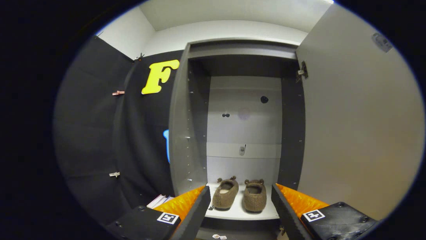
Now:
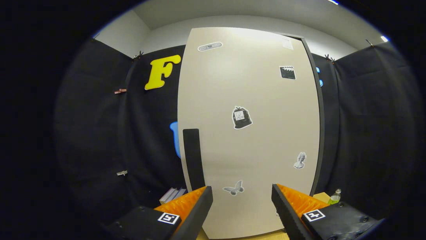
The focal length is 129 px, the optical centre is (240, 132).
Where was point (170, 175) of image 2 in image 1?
[160, 181]
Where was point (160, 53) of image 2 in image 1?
[161, 56]
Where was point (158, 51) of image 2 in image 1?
[158, 54]
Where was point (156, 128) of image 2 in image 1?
[150, 133]
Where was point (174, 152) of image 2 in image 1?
[165, 158]
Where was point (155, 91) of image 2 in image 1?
[151, 96]
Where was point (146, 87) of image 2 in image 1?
[143, 91]
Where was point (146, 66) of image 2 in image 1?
[145, 69]
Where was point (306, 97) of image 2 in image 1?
moved
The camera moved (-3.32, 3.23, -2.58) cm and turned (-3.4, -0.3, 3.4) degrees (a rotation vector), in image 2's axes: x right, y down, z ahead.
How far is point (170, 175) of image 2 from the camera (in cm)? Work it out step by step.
Match in image 1: (160, 181)
Lens distortion: too large to triangulate
Depth by eye ≈ 70.9 cm
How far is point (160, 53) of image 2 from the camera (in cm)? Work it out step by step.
Match in image 1: (161, 56)
Lens distortion: too large to triangulate
Depth by eye ≈ 71.5 cm
